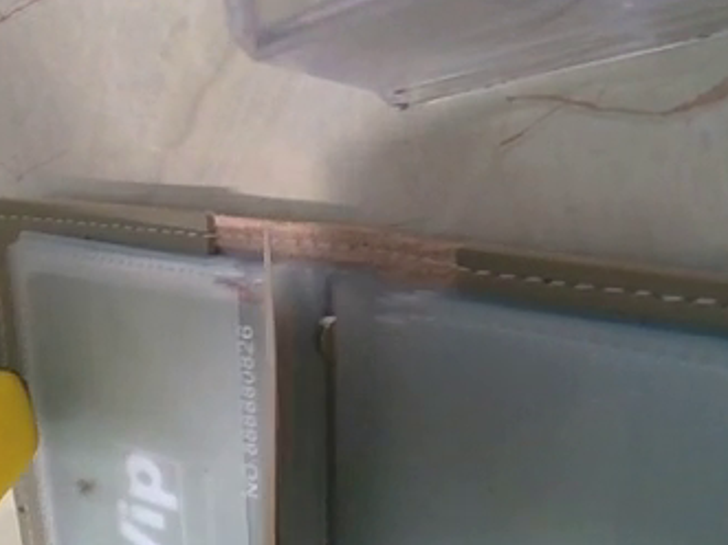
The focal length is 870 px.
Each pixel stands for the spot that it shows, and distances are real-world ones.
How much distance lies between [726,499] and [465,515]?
0.032 m

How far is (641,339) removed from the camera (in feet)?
0.326

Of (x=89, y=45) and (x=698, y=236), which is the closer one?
(x=698, y=236)

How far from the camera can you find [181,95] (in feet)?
0.447

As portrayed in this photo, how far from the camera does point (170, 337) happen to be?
133mm

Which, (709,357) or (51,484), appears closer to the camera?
(709,357)

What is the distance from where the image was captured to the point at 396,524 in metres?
0.120

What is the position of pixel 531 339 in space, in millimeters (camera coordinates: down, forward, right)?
(8, 106, 20)

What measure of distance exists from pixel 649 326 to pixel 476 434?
25 millimetres

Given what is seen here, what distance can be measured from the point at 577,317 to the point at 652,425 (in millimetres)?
15

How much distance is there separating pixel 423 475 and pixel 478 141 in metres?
0.044

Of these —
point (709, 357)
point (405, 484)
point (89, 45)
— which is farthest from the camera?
point (89, 45)

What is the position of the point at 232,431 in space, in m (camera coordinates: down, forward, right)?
(0.024, 0.129, -0.020)

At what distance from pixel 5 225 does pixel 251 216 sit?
0.057 metres

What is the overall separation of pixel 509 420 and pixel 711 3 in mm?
50

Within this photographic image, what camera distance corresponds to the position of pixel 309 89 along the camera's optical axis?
4.82 inches

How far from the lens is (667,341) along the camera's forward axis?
0.323 feet

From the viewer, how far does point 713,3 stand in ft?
0.304

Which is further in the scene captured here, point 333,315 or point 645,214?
point 333,315

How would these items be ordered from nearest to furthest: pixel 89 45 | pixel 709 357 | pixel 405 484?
pixel 709 357 < pixel 405 484 < pixel 89 45

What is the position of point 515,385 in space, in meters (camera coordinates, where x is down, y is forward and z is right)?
(0.014, 0.107, 0.018)

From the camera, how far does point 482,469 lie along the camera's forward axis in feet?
0.360

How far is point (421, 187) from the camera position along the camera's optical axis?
0.115m
